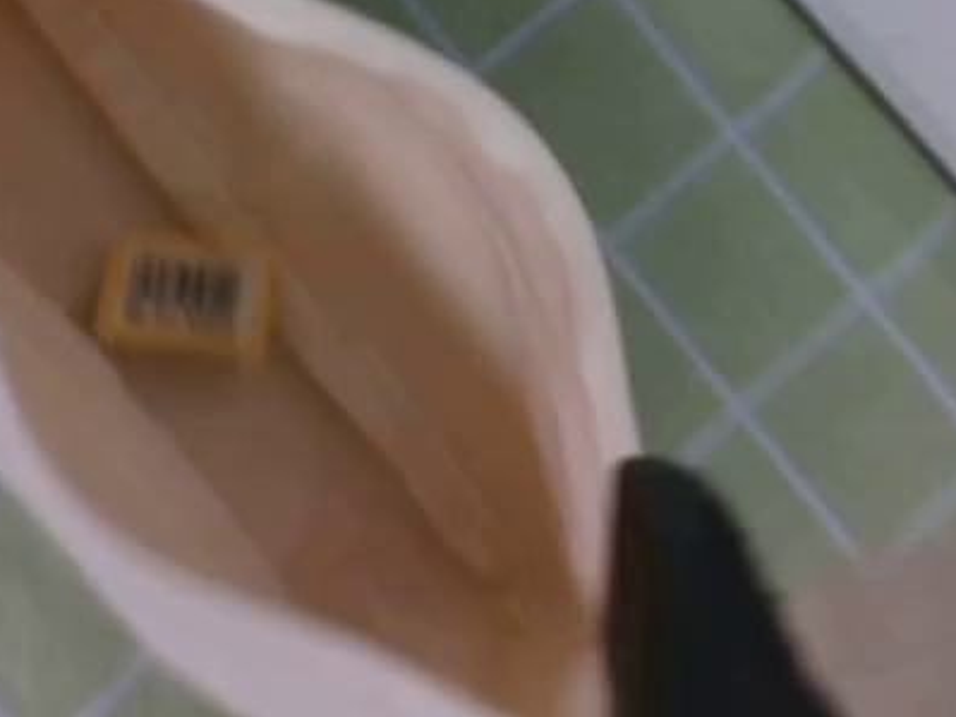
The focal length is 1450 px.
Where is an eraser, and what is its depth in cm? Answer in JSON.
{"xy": [183, 296], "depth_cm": 29.5}
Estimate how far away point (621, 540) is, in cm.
10.0
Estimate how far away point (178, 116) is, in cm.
29.8
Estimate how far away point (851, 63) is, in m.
0.357
